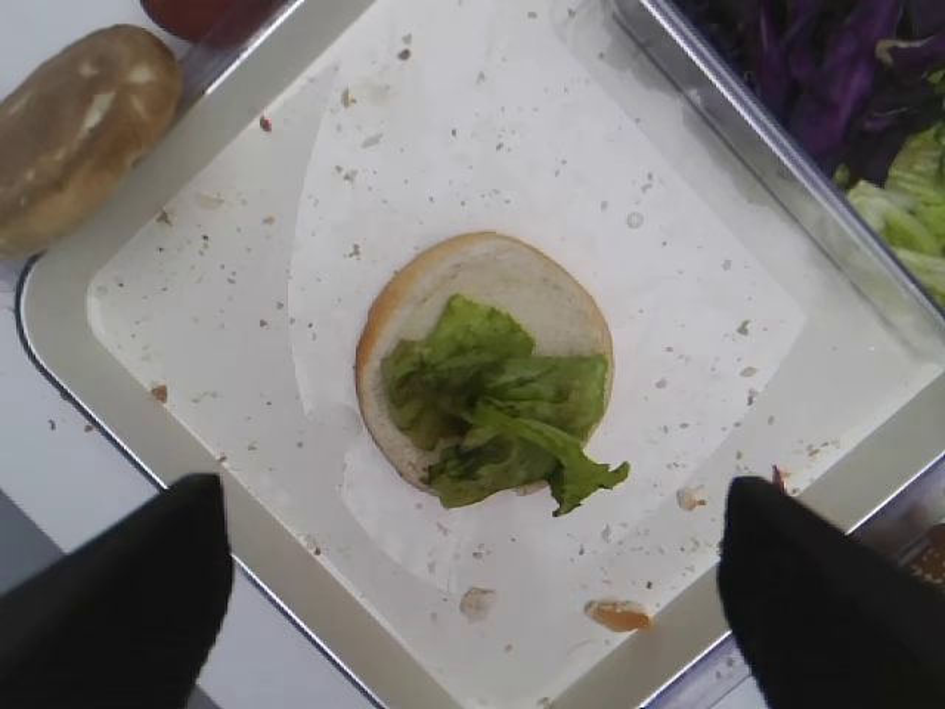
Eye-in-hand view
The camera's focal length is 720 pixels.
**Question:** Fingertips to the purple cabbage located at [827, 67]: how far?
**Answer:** 20.1 cm

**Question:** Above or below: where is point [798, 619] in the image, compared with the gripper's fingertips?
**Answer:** below

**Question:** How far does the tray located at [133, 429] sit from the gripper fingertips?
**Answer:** 17.6 cm

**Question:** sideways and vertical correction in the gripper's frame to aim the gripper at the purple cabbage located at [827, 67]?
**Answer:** right by 11.5 cm, then up by 6.7 cm

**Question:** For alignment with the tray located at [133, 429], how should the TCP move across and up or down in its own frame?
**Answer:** left by 11.7 cm, then down by 4.8 cm

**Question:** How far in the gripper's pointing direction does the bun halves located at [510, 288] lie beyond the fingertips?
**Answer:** 13.7 cm

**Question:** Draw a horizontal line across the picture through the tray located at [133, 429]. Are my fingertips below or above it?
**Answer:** below

